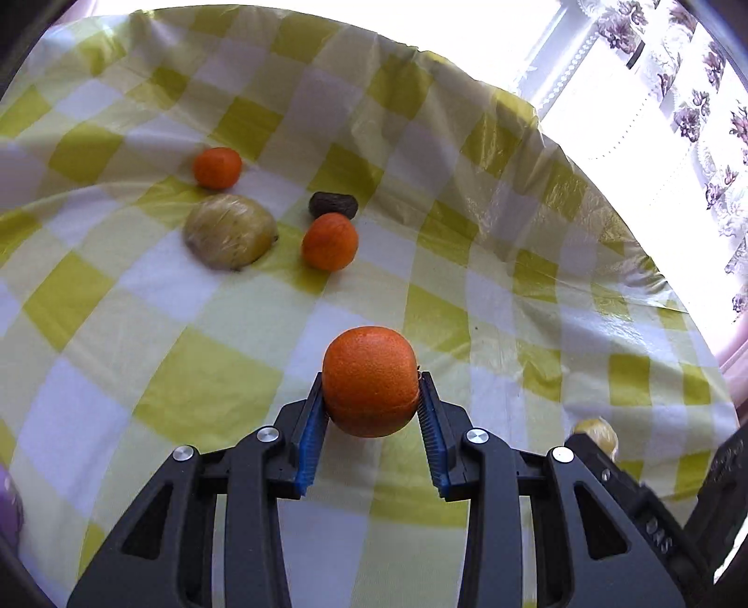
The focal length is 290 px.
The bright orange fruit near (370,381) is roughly 35 mm across.
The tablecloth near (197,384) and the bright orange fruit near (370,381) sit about 81 mm from each other.
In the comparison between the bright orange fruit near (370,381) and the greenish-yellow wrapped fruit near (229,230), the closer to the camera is the bright orange fruit.
